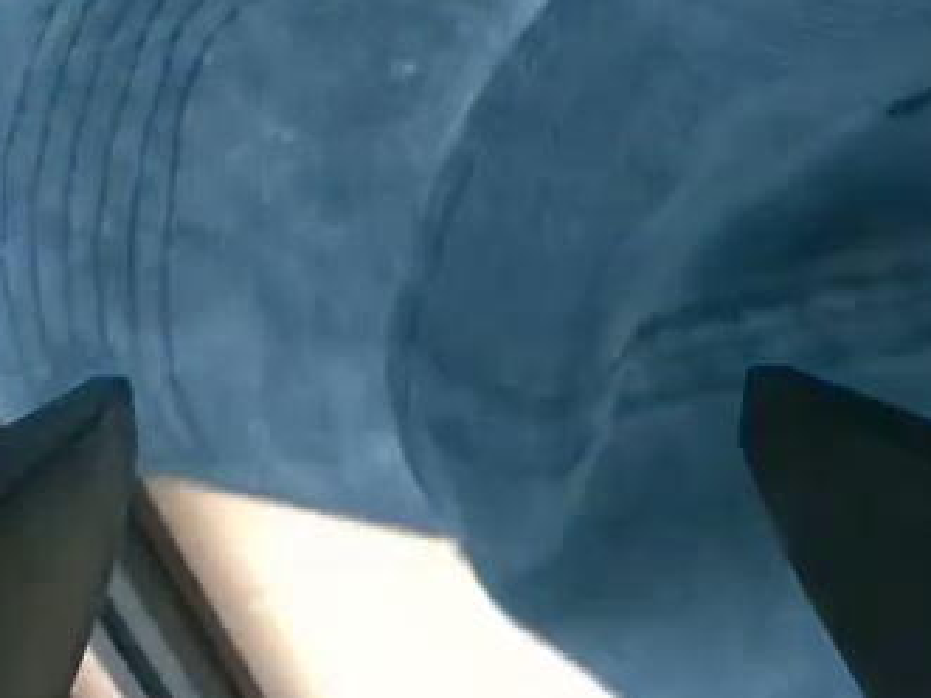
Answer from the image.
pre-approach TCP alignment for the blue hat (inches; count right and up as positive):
(+0.5, +1.4)
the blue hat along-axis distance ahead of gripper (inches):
0.4
